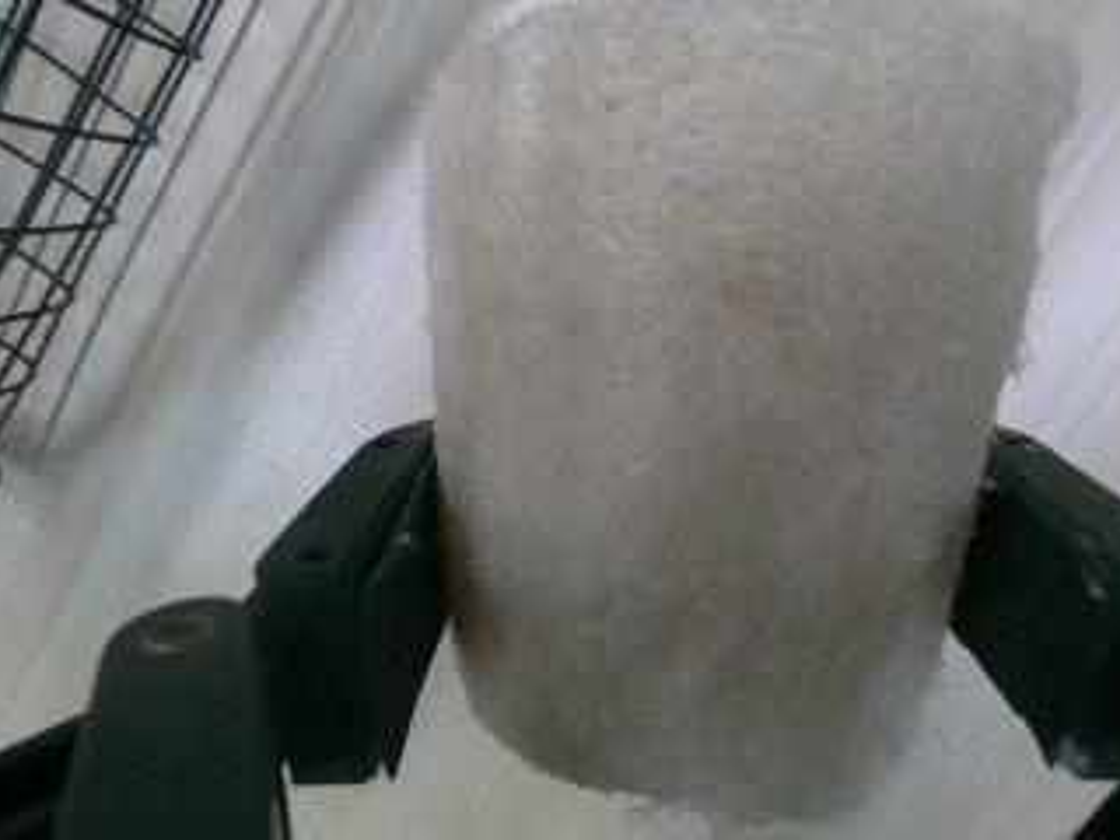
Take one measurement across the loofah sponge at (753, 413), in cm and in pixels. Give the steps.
True size ≈ 5.2 cm
Endpoints: (439, 413), (992, 413)
Apparent size = 992 - 439 = 553 px
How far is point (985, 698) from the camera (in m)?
0.148
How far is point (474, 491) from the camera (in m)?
0.074
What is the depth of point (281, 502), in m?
0.127
